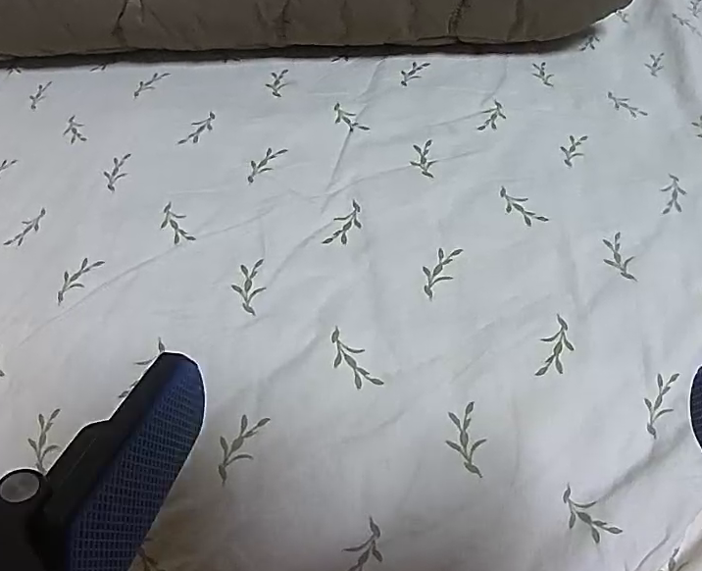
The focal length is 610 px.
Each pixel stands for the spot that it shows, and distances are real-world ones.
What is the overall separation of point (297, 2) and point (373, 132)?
0.09m

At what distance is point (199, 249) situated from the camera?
0.849ft

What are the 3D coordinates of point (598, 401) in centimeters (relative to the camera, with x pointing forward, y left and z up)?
(21.3, -9.2, -4.7)

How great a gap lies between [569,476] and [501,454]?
26mm

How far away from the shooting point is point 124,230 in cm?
26.7

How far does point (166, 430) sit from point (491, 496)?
0.13 metres

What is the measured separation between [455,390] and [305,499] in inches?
2.66

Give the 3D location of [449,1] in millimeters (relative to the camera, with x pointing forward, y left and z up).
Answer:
(301, -51, 155)

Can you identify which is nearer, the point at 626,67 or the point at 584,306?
the point at 584,306

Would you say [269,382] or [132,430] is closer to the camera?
[132,430]

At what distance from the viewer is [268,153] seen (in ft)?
0.97

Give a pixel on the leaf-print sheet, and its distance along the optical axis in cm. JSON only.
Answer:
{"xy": [458, 194], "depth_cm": 27.5}

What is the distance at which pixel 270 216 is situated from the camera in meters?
0.27

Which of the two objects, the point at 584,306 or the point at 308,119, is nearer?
the point at 584,306

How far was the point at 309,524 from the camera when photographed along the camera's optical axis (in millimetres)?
196

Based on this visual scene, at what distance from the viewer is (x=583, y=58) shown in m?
0.34

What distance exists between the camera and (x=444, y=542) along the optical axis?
193 millimetres

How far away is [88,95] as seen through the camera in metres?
0.33
